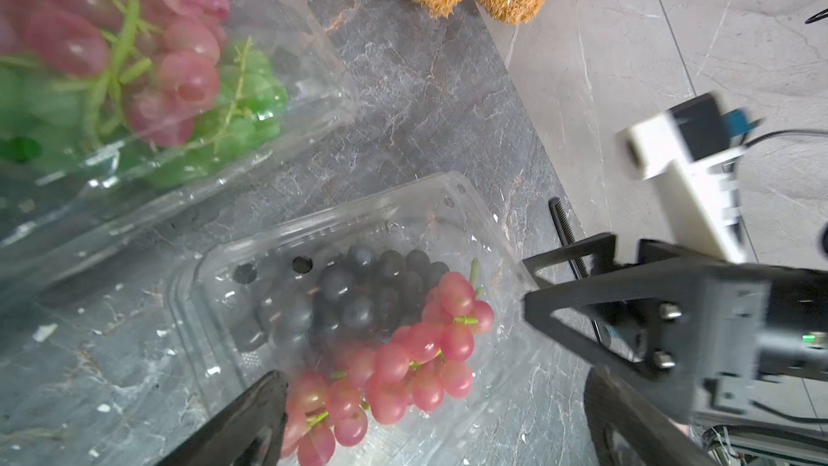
[request] How much lateral travel brings the tool tip in line with the container near (431, 215)? Use inches. Return JSON. Count right as positive.
[reply] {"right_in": -0.2}
[request] what depth is the container near (431, 215) at
Use inches. Return JSON.
[reply] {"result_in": 11.2}
